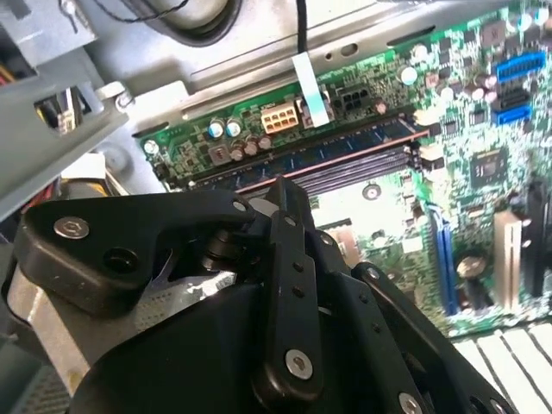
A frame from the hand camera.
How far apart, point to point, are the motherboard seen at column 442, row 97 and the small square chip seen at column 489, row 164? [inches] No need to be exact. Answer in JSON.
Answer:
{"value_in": 2}
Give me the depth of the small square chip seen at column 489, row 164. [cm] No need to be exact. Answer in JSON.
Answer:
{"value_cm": 21}
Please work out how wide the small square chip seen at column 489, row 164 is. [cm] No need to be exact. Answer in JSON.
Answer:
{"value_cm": 2}
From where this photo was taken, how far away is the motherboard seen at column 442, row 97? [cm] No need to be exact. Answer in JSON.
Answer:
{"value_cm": 18}
